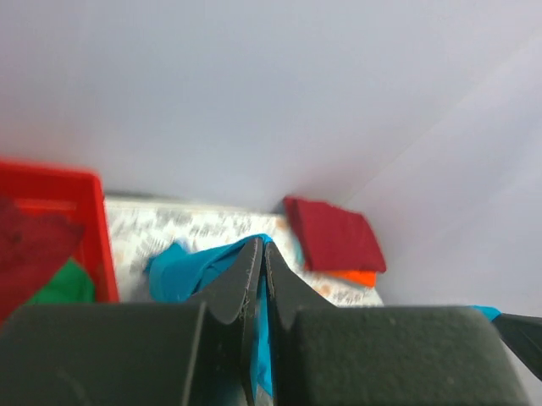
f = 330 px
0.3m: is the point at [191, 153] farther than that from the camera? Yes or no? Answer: Yes.
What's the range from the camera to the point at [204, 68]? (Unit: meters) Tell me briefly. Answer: The distance between the lens and the point at [204, 68] is 0.507m.
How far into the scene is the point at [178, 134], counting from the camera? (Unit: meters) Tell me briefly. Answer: Seen from the camera, the point at [178, 134] lies at a depth of 0.593m.
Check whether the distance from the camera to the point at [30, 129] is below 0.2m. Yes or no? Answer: No.
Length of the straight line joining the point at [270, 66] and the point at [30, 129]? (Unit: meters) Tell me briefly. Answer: The distance from the point at [270, 66] to the point at [30, 129] is 0.378m.
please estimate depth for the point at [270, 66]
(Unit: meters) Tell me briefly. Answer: In this image, the depth of the point at [270, 66] is roughly 0.551m.
